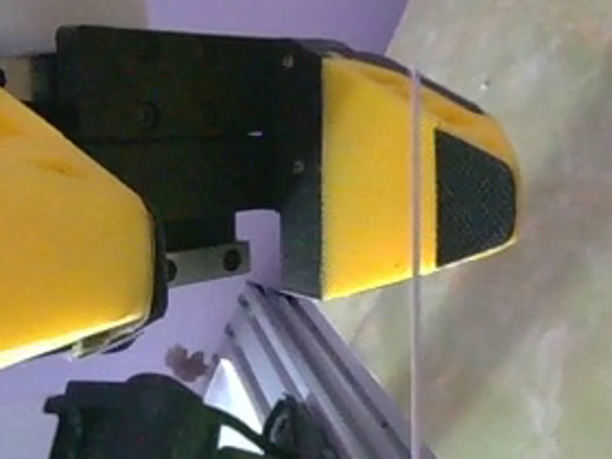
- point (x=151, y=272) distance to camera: 107 mm
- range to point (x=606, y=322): 320 mm
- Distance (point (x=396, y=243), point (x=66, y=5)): 87 mm
